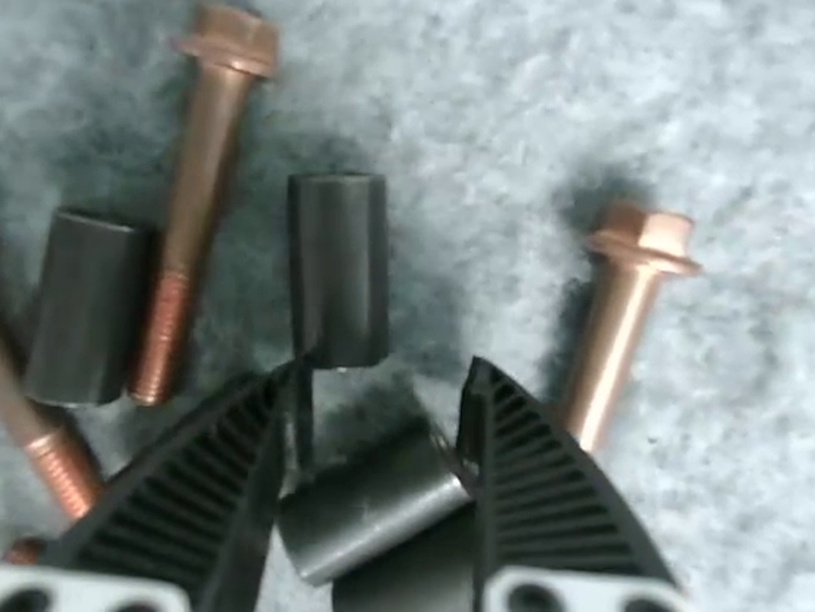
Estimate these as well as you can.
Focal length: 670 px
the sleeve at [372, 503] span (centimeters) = 3
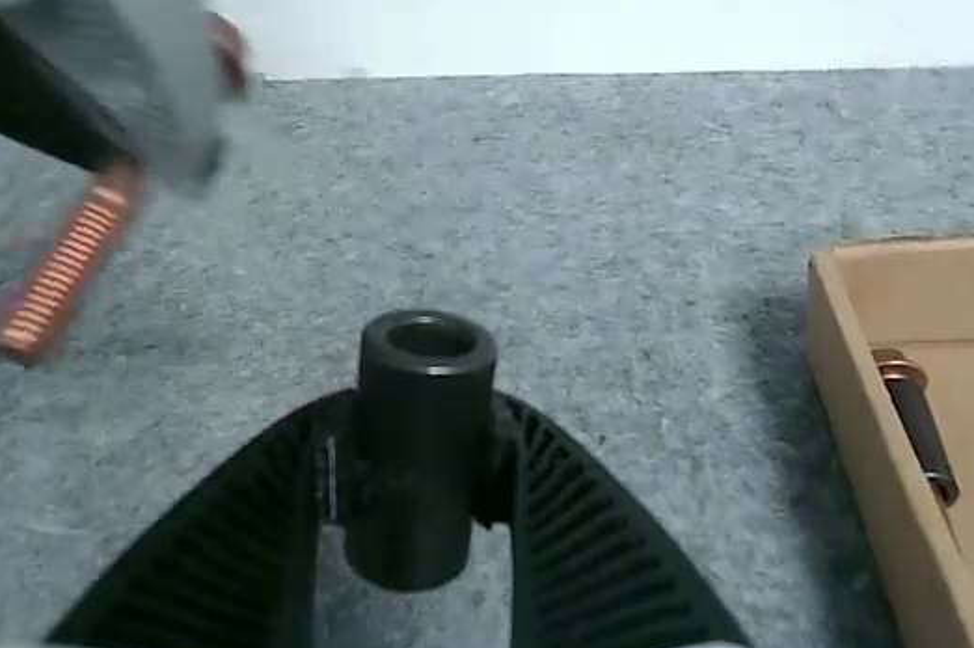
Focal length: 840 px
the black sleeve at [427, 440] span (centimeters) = 4
